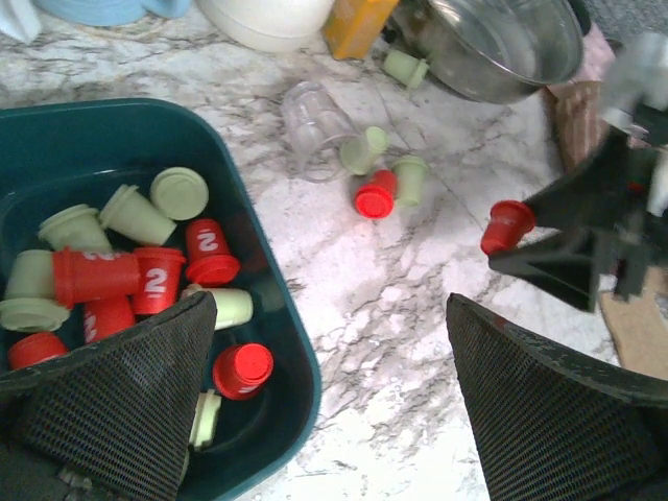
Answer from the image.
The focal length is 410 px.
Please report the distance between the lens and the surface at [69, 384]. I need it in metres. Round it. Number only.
0.07
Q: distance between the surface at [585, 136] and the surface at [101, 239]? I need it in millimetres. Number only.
558
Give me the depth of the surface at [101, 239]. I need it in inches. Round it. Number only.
10
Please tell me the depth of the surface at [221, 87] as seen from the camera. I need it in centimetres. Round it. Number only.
37
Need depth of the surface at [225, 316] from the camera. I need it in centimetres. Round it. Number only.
27
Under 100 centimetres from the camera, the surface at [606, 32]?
yes
